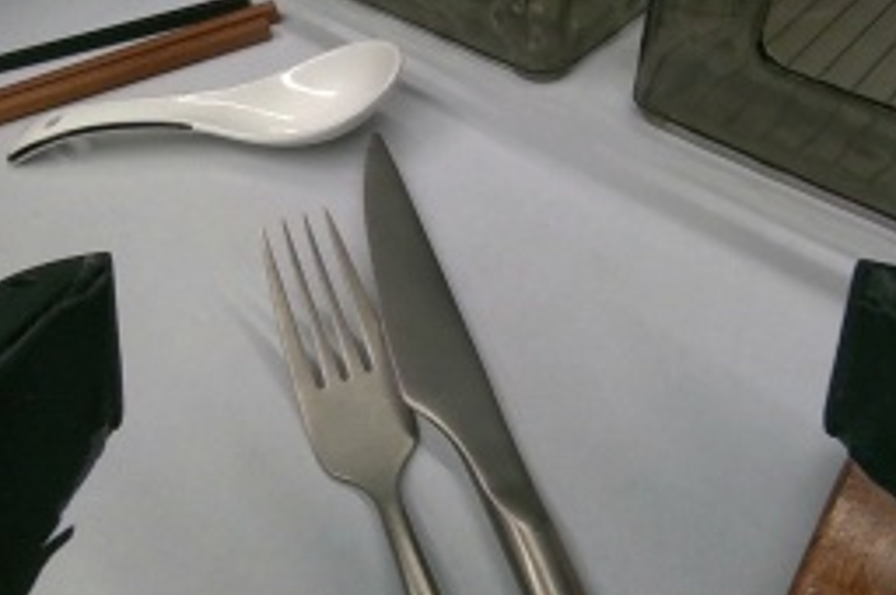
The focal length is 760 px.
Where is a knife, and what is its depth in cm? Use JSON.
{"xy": [439, 365], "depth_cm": 17.3}
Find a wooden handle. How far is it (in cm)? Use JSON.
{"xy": [866, 547], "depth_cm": 12.9}
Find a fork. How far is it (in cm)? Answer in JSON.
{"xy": [355, 414], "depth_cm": 16.8}
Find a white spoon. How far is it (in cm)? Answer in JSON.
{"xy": [299, 106], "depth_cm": 23.4}
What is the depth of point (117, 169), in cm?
24.2
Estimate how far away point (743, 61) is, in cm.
19.7
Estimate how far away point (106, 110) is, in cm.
24.2
